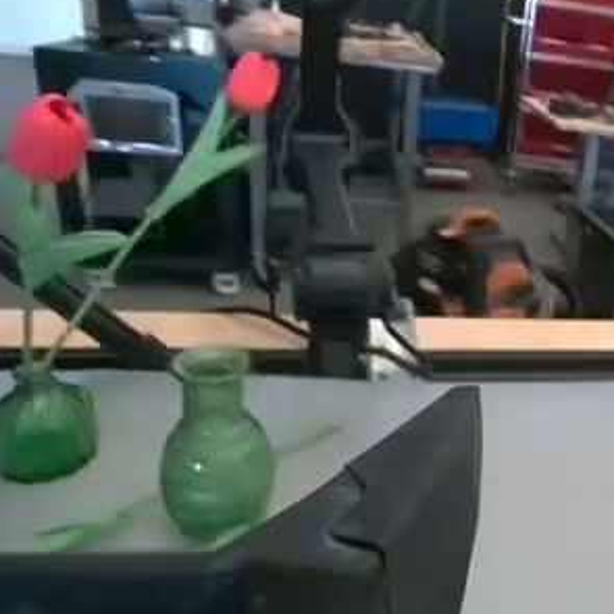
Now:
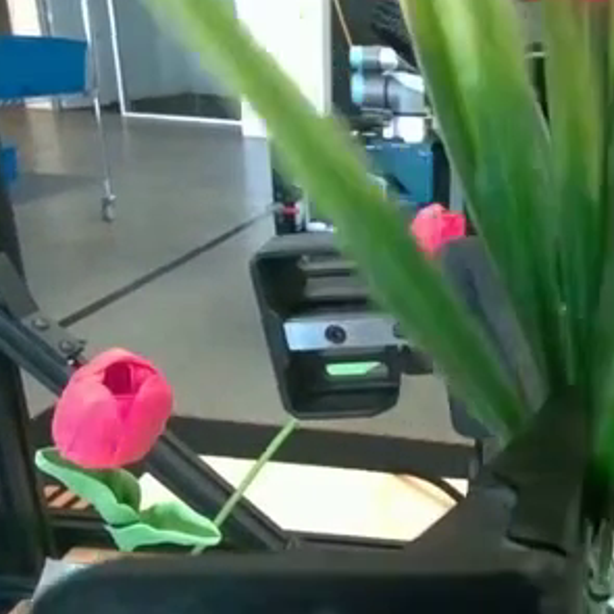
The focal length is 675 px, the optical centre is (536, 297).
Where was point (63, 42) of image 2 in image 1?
out of view
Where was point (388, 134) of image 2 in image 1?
[176, 45]
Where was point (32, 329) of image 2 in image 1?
out of view
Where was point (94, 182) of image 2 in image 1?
out of view
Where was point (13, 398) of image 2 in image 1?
out of view
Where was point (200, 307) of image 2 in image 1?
out of view
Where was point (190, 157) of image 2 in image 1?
out of view
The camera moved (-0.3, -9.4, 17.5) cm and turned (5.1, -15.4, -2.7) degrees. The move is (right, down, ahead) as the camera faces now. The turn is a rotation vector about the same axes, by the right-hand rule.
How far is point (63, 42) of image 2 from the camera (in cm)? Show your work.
Same point in image 1: out of view, so can't triangulate
Depth by eye ≈ 337.8 cm
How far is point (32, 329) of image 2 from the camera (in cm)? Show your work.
Same point in image 1: out of view, so can't triangulate
Depth by eye ≈ 41.2 cm
